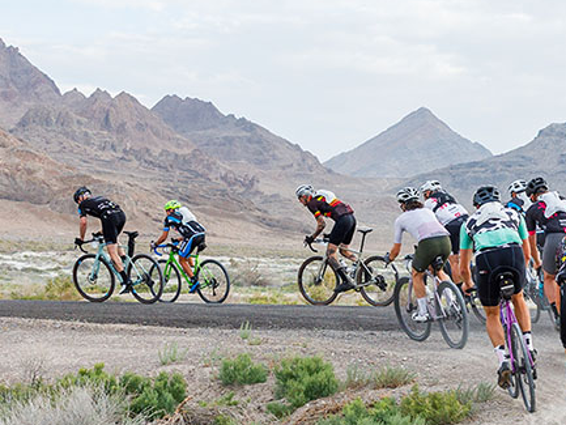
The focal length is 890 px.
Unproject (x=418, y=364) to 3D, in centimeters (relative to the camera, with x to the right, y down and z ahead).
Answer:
(169, 190, 1123)

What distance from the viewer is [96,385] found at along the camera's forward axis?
10.3m

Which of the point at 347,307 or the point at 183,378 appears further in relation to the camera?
the point at 347,307

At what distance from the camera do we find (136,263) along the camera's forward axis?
17614mm

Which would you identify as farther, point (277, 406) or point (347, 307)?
point (347, 307)

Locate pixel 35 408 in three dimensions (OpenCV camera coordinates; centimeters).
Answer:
(-254, 201, 891)

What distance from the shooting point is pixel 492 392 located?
9.30m

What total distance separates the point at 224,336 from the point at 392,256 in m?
2.99

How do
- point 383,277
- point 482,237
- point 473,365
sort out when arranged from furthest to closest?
1. point 383,277
2. point 473,365
3. point 482,237

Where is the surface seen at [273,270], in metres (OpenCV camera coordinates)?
(-0.39, 2.34, 36.03)

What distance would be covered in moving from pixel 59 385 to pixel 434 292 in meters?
5.27

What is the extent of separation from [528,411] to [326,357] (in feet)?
12.5

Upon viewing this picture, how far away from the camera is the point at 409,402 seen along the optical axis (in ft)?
29.1

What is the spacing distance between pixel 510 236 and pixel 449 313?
350 centimetres

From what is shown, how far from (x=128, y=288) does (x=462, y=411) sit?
395 inches

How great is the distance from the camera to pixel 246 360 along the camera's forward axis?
11.3m

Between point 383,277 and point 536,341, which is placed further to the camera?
point 383,277

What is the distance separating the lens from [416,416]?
27.8ft

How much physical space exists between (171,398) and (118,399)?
0.69m

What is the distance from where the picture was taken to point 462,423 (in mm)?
8574

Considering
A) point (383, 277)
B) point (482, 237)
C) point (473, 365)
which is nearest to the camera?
point (482, 237)

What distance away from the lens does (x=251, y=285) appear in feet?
85.7

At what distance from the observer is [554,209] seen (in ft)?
41.6
